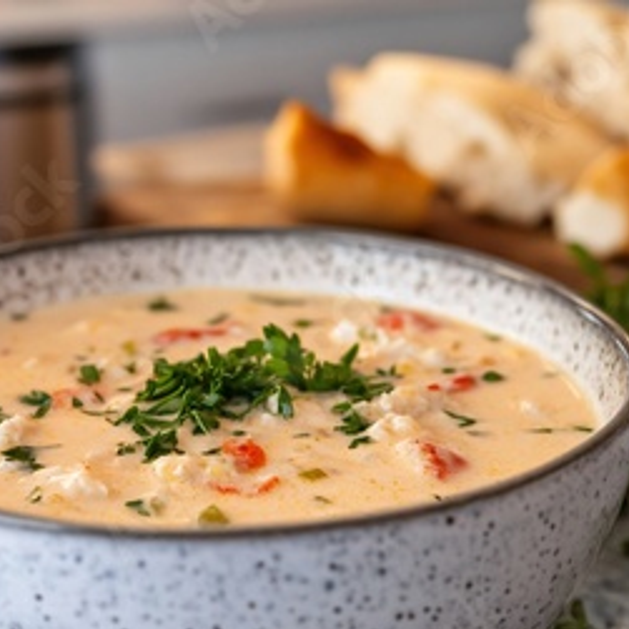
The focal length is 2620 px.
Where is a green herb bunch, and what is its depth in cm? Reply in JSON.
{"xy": [241, 387], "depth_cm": 57.0}
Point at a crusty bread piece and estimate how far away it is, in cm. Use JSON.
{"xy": [469, 131], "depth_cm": 98.7}
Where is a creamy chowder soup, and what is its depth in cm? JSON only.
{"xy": [211, 409], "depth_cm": 56.2}
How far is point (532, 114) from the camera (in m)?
0.984
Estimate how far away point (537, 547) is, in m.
0.505
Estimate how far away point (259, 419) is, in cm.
56.3
